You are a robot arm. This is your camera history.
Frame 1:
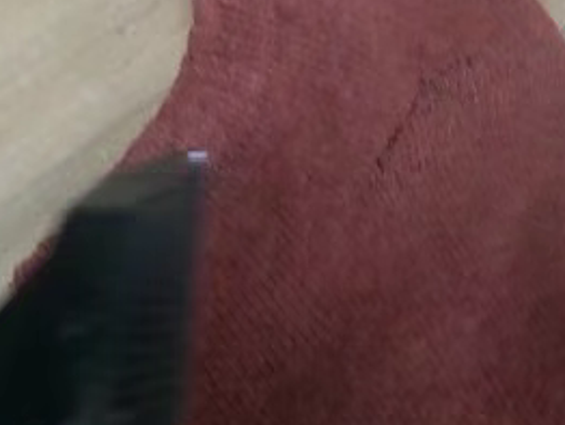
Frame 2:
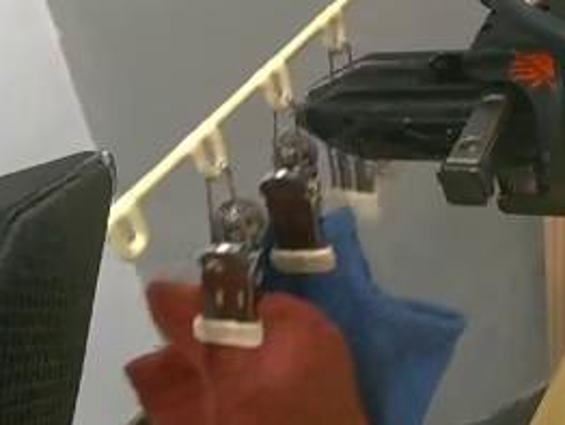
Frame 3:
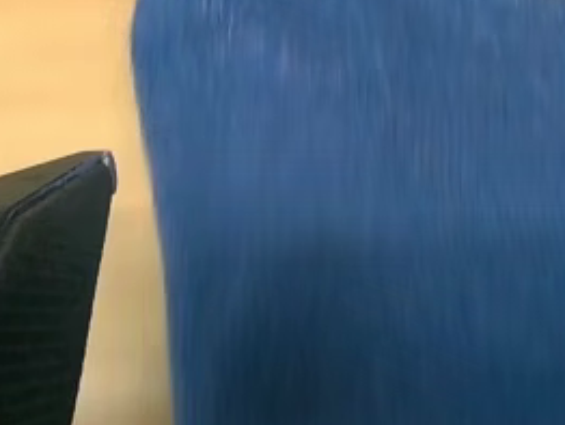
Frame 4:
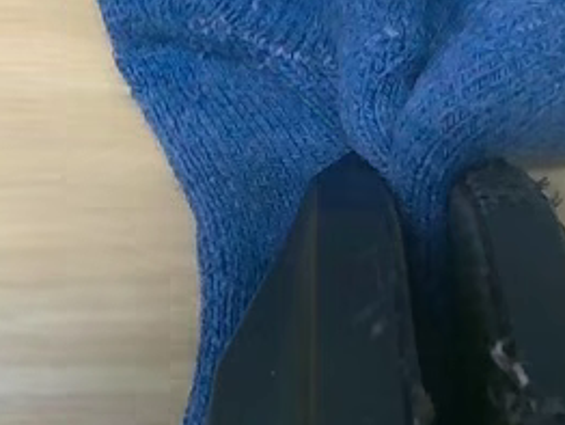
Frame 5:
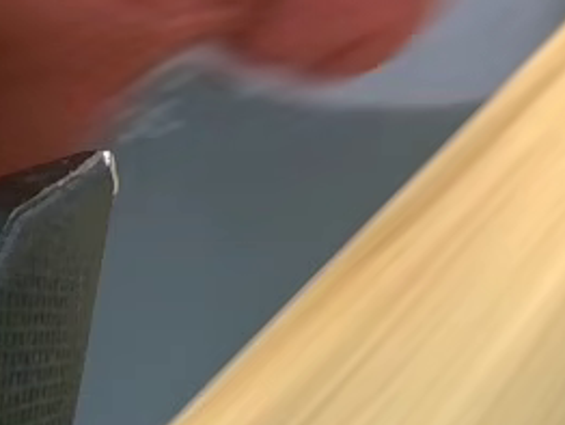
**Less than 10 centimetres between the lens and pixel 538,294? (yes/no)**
No

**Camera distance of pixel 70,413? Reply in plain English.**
In this image, the depth of pixel 70,413 is roughly 9.2 centimetres.

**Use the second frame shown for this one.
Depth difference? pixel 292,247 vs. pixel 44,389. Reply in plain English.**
Pixel 292,247 sits deeper in the scene than pixel 44,389, by 19.2 centimetres.

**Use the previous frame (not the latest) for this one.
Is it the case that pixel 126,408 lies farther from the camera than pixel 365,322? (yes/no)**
Yes

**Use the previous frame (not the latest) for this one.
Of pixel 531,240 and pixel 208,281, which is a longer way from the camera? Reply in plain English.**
Checking pixel 531,240 against pixel 208,281, the farther from the camera turns out to be pixel 208,281.

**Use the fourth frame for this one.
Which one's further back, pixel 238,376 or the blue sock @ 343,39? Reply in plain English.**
Of pixel 238,376 and the blue sock @ 343,39, the more remote from the camera is the blue sock @ 343,39.

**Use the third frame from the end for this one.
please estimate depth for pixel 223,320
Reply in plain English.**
Pixel 223,320 has a depth from the camera of 12.5 centimetres.

